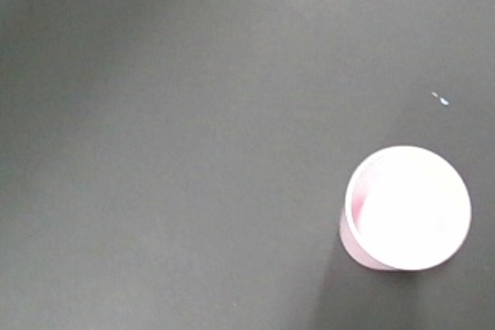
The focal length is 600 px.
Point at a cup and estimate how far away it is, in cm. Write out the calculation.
Position in the image: (406, 208)
Edge pixels: (405, 145), (405, 270)
Size in pixels = 270 - 145 = 125 px
Real size ≈ 7.7 cm
Distance = focal length × real size / size in pixels = 600 × 7.7 / 125 = 37.0 cm
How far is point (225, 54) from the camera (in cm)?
45.6
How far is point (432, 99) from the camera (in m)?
0.470
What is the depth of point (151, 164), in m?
0.428
